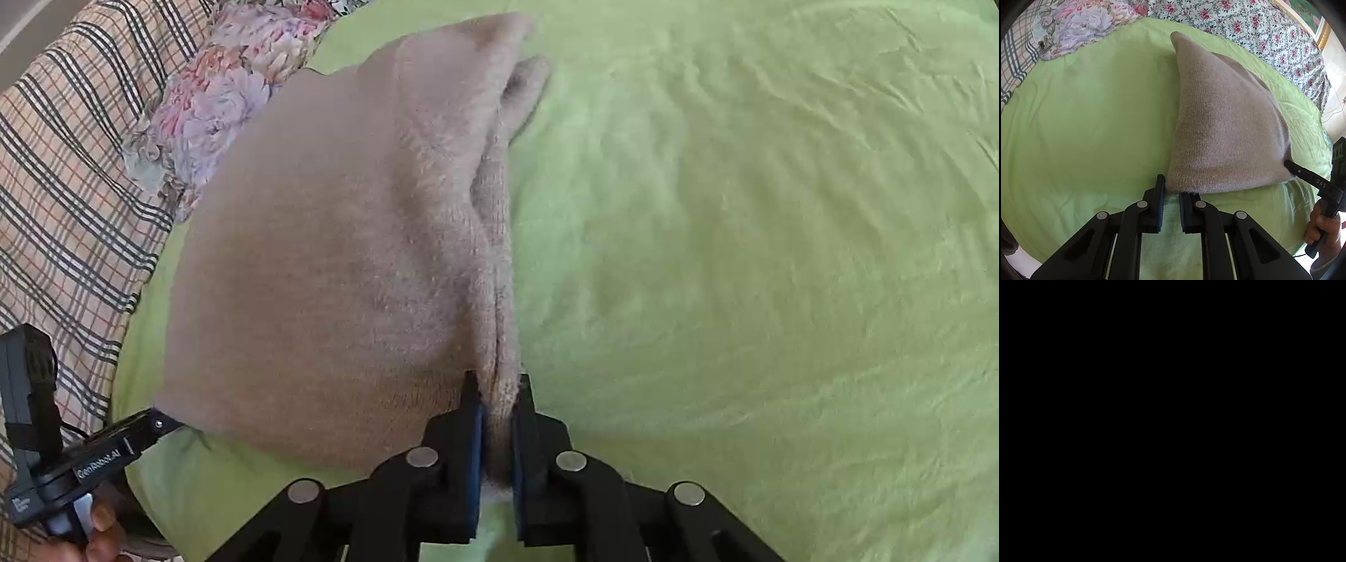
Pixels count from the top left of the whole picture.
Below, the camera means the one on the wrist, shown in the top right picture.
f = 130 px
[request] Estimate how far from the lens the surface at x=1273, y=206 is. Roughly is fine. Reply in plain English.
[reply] Close to 13 cm.
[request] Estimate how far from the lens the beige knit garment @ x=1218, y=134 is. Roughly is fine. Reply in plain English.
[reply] Close to 11 cm.
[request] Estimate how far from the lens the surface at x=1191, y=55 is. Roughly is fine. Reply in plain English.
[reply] Close to 15 cm.
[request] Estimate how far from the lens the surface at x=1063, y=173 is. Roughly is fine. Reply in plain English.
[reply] Close to 10 cm.
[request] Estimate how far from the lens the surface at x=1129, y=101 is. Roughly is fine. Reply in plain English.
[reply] Close to 16 cm.
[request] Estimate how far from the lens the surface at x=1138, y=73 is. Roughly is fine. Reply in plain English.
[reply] Close to 20 cm.
